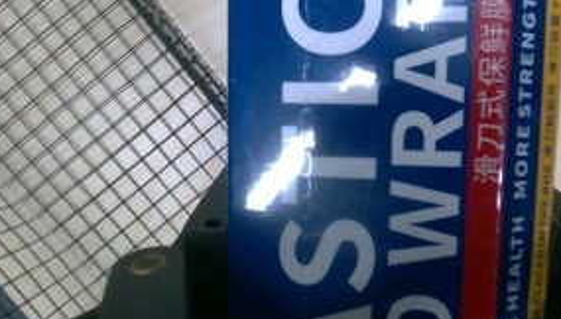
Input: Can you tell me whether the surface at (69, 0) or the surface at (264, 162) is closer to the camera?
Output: The surface at (264, 162).
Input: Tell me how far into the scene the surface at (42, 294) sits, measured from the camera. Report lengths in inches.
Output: 11.0 in.
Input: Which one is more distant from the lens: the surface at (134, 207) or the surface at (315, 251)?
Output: The surface at (134, 207).
